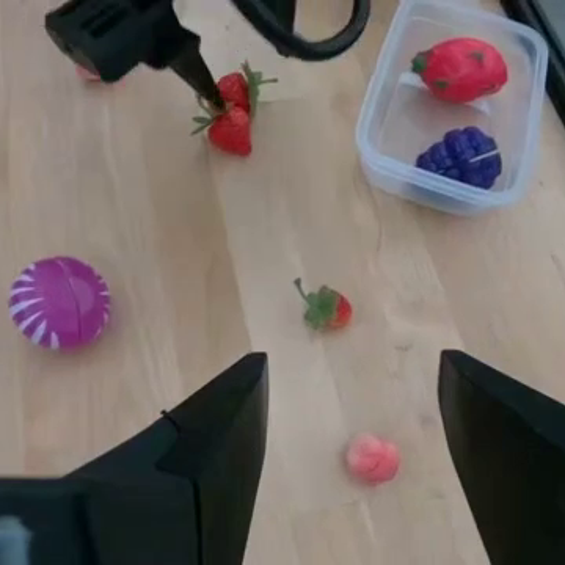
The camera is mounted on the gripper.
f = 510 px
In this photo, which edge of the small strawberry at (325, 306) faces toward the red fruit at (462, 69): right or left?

Right

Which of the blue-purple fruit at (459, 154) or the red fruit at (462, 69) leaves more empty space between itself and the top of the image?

The blue-purple fruit

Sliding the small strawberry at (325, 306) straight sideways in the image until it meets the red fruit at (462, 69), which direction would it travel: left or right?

Right

